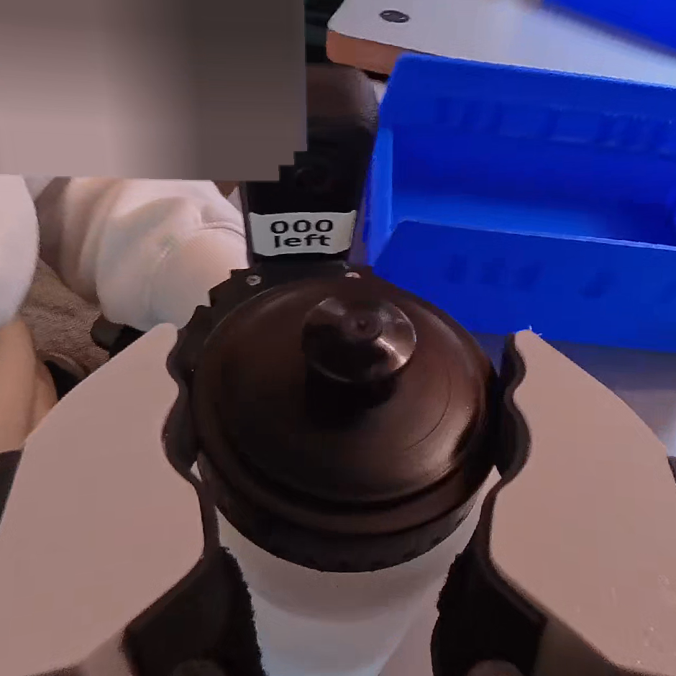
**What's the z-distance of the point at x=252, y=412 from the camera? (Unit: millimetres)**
109 millimetres

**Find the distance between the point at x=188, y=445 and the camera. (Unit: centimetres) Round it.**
10 centimetres

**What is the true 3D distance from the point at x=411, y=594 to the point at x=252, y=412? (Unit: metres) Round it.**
0.06 metres

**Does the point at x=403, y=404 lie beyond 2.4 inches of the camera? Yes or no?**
Yes

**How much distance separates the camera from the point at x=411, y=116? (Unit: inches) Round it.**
20 inches

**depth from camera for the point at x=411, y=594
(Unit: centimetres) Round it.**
13 centimetres

